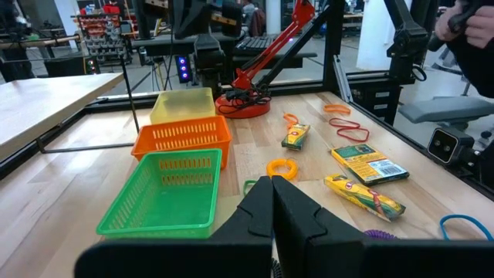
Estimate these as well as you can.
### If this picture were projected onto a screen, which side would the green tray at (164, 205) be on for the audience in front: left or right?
Left

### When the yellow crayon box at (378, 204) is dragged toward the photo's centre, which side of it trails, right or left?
Right

